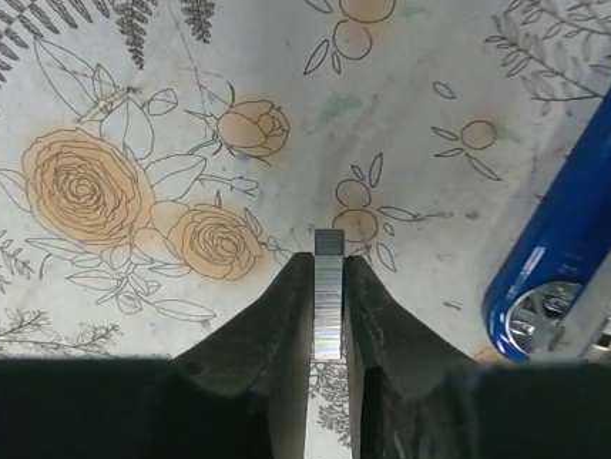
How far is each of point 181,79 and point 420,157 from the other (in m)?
0.065

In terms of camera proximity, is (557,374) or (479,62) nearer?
(557,374)

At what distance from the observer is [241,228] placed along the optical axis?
0.538 ft

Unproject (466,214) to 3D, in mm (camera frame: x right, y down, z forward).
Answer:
(43, -4, 149)

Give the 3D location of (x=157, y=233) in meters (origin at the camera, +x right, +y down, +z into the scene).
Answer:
(-0.044, 0.001, 0.170)

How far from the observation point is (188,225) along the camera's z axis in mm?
167

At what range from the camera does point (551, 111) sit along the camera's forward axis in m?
0.130

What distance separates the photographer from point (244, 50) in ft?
0.446

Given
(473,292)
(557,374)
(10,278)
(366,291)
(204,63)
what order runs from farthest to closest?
(10,278) > (473,292) > (204,63) > (366,291) > (557,374)

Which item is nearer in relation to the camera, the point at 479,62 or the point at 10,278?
the point at 479,62

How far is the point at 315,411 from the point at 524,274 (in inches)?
3.63

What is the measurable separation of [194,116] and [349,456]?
0.138 meters

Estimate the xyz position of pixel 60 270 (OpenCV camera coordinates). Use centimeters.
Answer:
(-7.9, 1.3, 18.5)

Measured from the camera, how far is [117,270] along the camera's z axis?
0.181 metres

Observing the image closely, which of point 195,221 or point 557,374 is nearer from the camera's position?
point 557,374

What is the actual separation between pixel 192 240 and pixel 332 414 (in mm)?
81

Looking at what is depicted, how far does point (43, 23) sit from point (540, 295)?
147 mm

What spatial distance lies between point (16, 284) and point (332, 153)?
0.394 ft

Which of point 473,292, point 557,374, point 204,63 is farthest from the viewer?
point 473,292

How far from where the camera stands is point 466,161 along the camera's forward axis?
0.141 meters

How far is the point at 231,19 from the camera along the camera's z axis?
0.434 ft

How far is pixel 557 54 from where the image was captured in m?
0.123

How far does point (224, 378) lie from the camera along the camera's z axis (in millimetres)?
71
